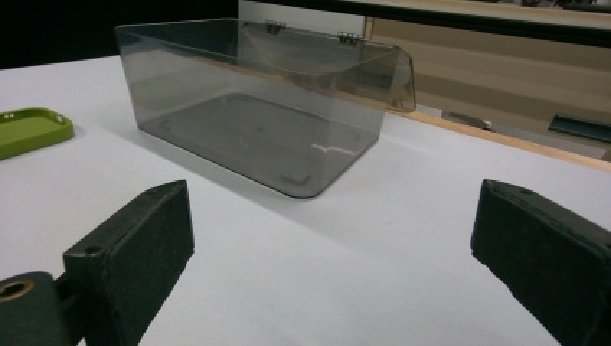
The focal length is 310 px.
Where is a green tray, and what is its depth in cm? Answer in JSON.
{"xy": [22, 121], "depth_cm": 32.2}
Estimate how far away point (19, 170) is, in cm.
25.0
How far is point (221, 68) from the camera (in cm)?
22.6
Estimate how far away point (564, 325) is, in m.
0.07
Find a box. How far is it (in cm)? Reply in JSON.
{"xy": [265, 95], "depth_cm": 21.5}
